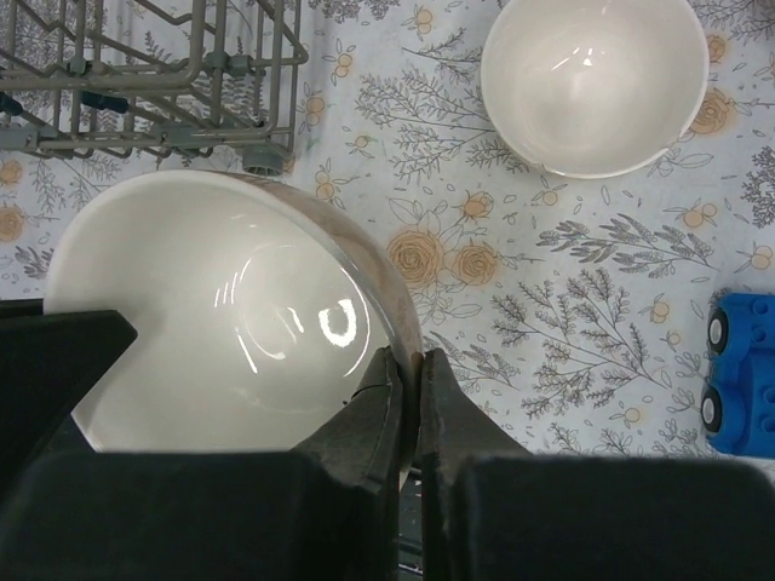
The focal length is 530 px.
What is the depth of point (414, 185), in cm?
35.2
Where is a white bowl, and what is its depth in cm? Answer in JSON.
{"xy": [593, 63], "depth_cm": 32.6}
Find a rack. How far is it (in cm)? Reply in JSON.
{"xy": [38, 84], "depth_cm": 21.3}
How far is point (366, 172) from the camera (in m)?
0.357
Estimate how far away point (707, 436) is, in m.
0.315
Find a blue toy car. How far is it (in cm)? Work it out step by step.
Position in the image: (771, 332)
Opposite edges: (762, 457), (773, 297)
Size in pixels = √((773 - 762)² + (457 - 297)²) = 160 px
Physical size ≈ 9.1 cm
Distance from the camera = focal length × physical size / size in pixels = 530 × 9.1 / 160 = 30.1 cm
